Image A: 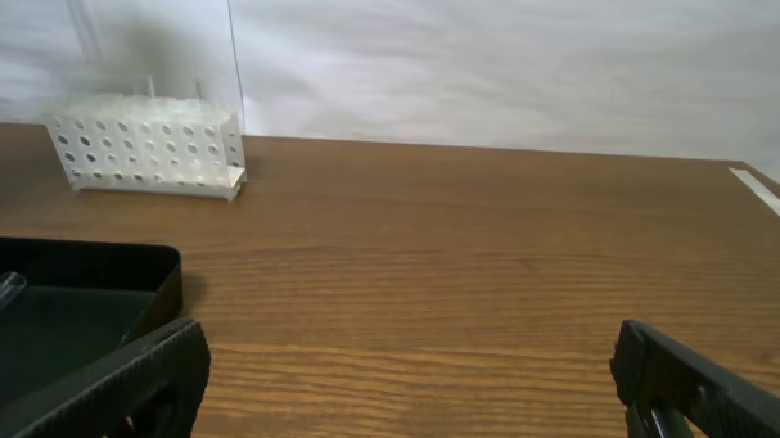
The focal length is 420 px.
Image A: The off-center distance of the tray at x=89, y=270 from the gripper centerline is twenty-six centimetres left.
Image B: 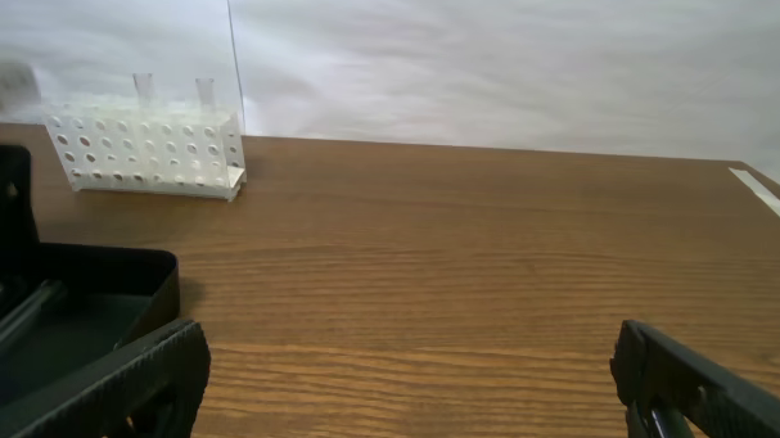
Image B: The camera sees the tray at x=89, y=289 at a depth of thirty-three centimetres.
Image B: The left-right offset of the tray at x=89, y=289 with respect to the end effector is twenty-seven centimetres left.
